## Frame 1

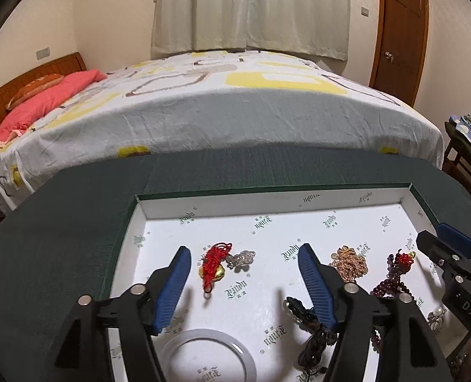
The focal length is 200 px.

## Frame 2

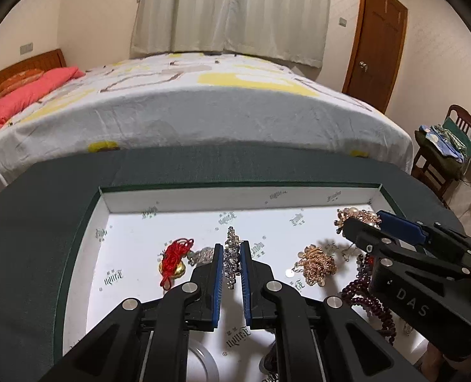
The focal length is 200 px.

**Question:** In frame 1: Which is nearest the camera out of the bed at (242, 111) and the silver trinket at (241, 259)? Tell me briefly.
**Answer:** the silver trinket

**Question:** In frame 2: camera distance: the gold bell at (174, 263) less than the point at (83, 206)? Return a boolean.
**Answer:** true

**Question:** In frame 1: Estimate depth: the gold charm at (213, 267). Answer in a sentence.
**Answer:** I'd say 14.6 cm.

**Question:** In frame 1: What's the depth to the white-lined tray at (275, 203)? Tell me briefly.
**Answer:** Looks like 19.2 cm.

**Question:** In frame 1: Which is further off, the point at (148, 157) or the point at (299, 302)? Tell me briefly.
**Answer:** The point at (148, 157), by depth.

